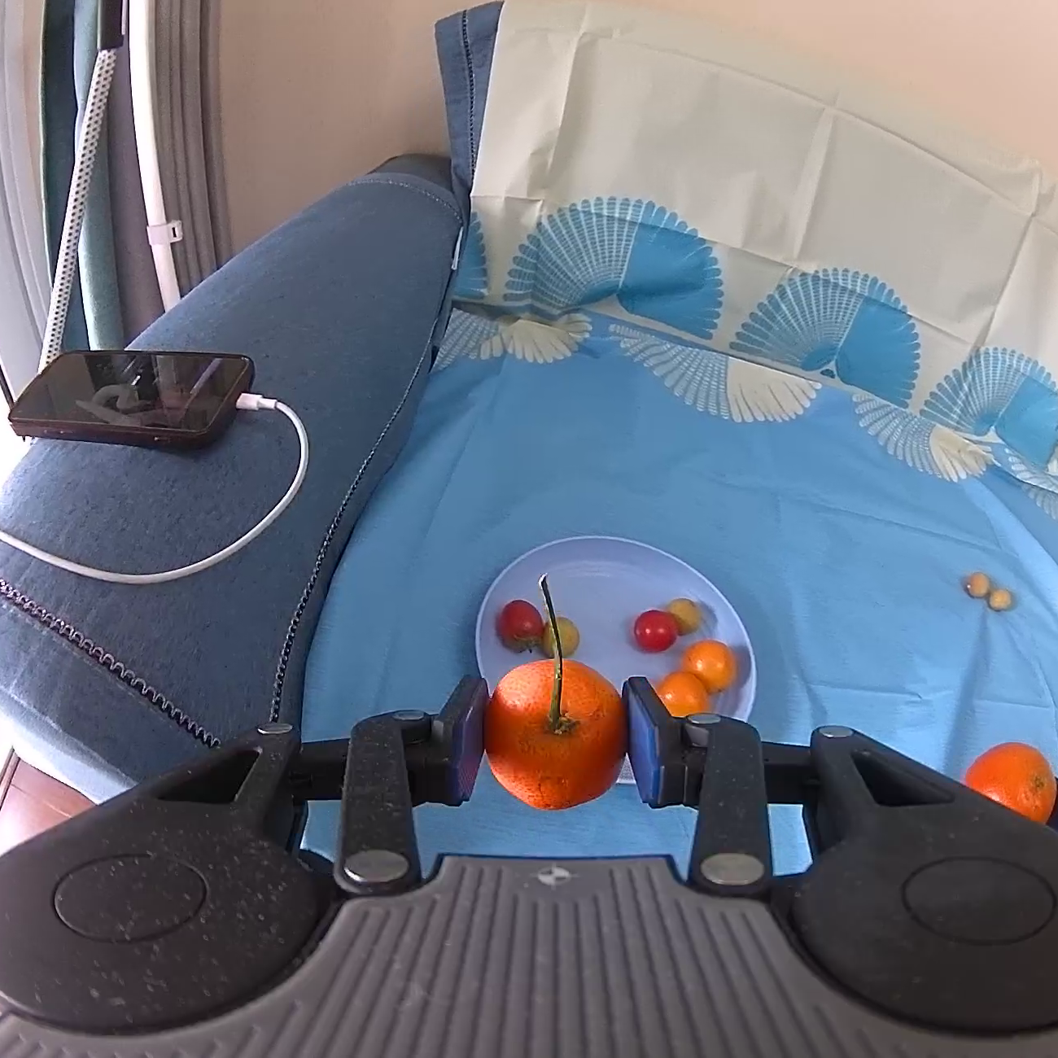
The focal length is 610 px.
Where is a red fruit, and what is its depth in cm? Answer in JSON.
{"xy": [518, 626], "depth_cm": 38.1}
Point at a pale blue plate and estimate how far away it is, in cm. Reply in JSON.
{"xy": [605, 582], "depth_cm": 43.8}
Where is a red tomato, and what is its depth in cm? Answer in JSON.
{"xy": [654, 626], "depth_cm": 40.3}
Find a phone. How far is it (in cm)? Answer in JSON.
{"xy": [111, 398], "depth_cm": 26.1}
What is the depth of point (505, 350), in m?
0.615
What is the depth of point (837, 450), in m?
0.619
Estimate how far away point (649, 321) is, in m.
0.669
